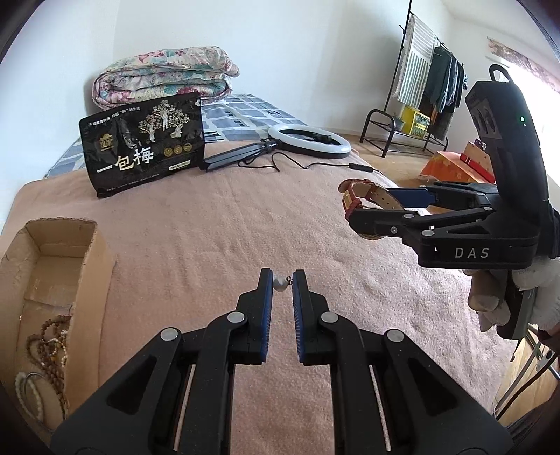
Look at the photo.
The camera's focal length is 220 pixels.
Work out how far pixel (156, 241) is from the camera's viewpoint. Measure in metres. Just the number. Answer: 0.250
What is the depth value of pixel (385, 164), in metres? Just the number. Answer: 1.581
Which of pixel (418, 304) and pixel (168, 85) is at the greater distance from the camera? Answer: pixel (168, 85)
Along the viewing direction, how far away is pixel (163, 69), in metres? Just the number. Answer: 0.701
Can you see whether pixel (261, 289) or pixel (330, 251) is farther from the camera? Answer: pixel (330, 251)
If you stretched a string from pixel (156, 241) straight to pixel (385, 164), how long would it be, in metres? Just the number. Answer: 1.748
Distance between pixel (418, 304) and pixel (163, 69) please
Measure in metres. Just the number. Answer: 1.187
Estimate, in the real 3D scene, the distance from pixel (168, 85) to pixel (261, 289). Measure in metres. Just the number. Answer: 1.109
